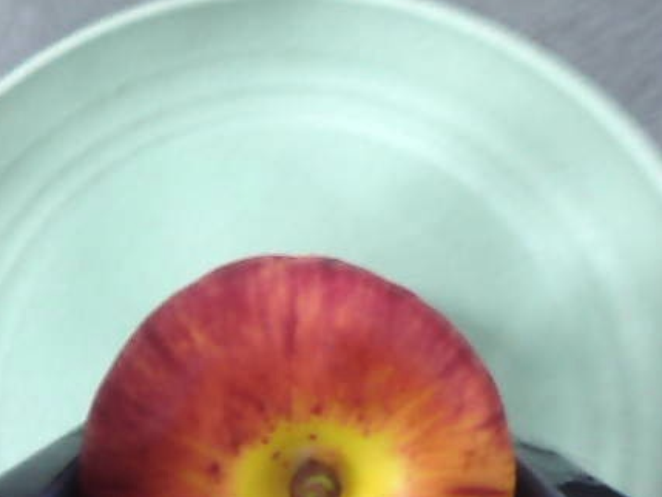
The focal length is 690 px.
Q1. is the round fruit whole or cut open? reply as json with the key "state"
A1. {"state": "whole"}

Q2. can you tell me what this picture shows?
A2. a red and yellow apple sits between dark gripper fingers, with a pale green round dish behind it on a grey surface.

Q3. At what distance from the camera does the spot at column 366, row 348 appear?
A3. Roughly 9.5 cm

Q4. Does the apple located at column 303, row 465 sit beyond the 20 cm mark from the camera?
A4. No

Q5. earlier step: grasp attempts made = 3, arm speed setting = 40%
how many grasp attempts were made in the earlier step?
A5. 3 attempts

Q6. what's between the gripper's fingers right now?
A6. a red and yellow apple

